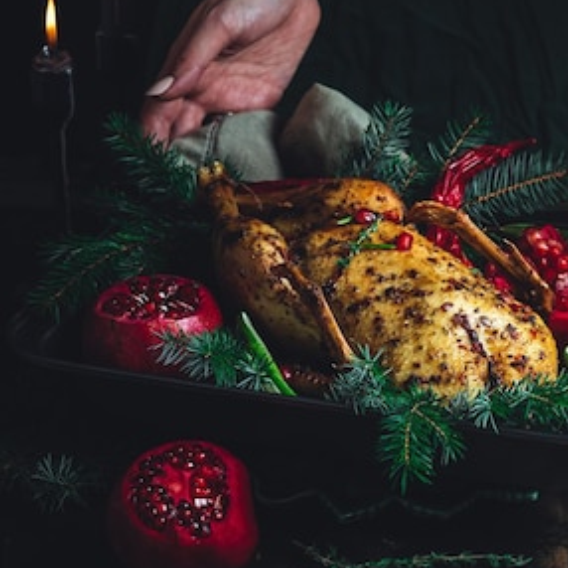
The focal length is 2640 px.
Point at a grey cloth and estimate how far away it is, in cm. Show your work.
Position in the image: (279, 142)
Edge pixels: (179, 153), (366, 126)
Apparent span = √((366 - 179)² + (153 - 126)²) = 189 px
Actual span ≈ 12.6 cm
Depth = focal length × actual span / apparent span = 2640 × 12.6 / 189 = 176.0 cm
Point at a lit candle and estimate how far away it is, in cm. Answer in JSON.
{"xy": [54, 104], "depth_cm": 168.7}
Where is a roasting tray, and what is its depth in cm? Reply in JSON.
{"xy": [318, 420], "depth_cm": 149.3}
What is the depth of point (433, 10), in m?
2.052
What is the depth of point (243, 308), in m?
1.572
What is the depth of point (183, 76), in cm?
174.9
